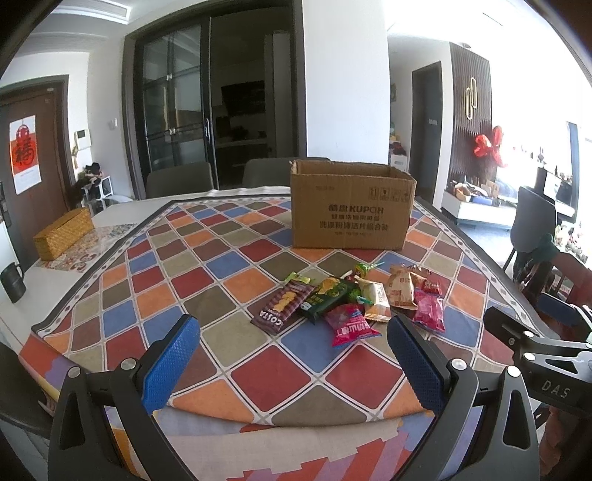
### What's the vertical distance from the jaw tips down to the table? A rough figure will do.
0.13 metres

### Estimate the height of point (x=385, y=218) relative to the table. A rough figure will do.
0.07 metres

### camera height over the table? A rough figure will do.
0.23 metres

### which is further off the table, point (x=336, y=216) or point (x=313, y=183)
Point (x=313, y=183)

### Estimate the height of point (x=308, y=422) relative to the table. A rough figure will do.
0.00 metres

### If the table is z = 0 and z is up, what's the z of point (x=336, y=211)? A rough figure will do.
0.08 metres

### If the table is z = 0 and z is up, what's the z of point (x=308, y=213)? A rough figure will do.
0.08 metres

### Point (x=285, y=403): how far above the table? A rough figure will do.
0.00 metres

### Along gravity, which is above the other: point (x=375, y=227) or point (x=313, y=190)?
Point (x=313, y=190)

